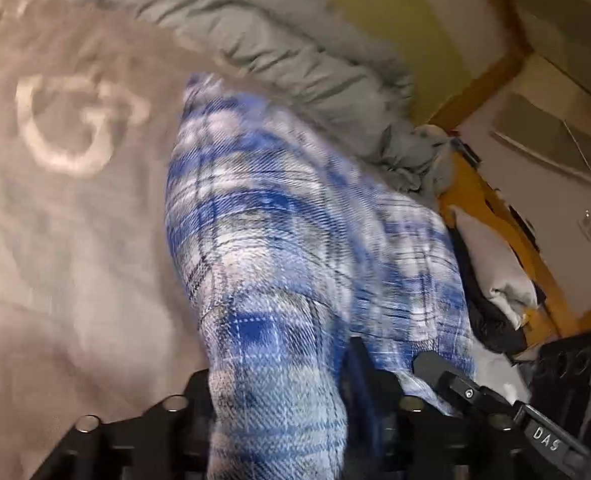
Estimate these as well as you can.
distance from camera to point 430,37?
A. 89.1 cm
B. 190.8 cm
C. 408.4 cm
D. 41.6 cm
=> A.
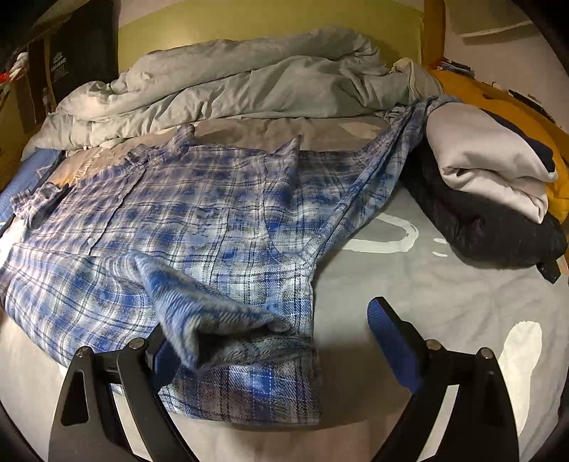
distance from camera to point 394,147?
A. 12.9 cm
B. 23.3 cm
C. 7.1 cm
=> B.
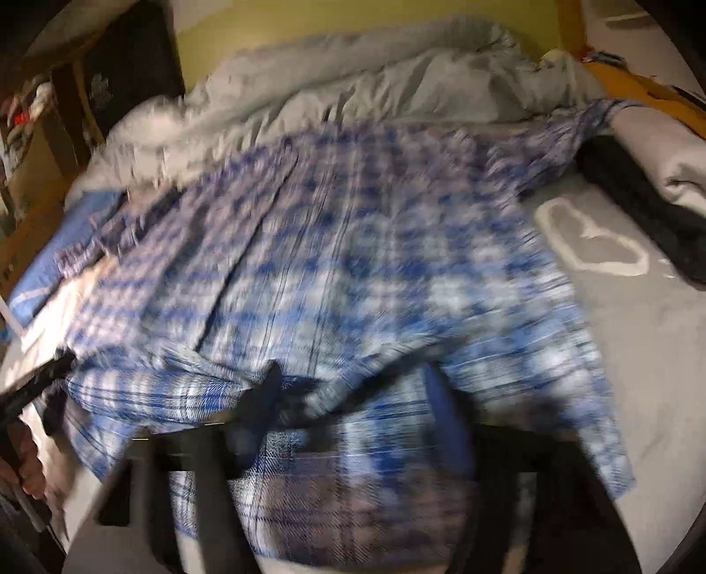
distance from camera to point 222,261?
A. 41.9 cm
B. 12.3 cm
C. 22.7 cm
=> C.
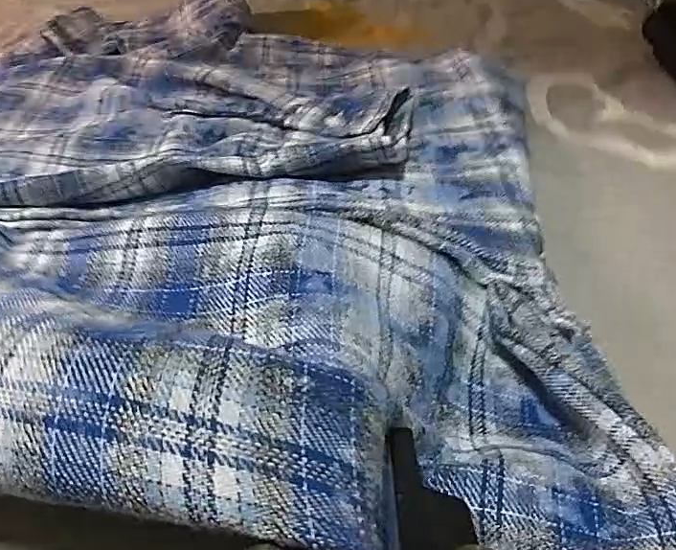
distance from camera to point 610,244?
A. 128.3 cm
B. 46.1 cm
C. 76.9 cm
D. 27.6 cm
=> D.
